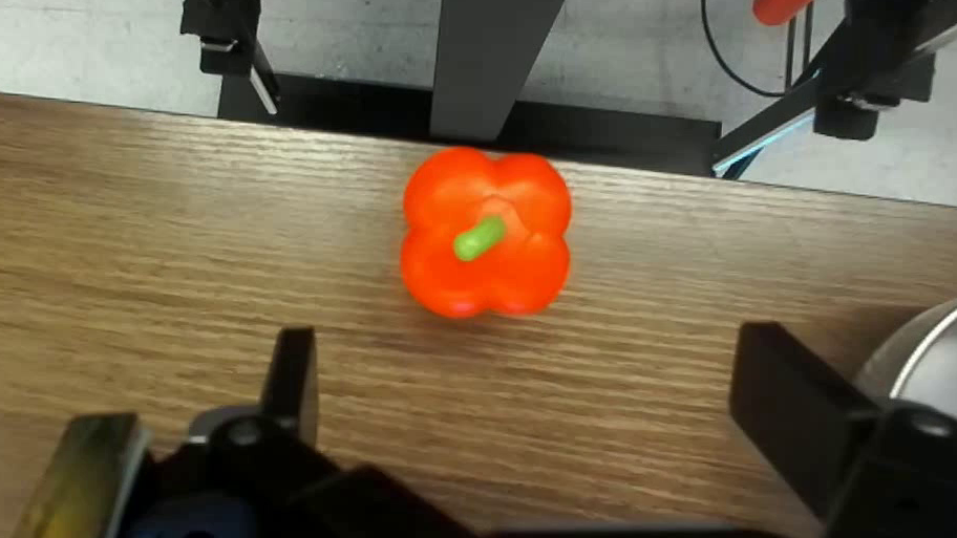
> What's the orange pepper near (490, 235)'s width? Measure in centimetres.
Best guess: 4.0 cm.
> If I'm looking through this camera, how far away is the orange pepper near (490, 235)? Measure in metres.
Somewhere near 0.191 m.
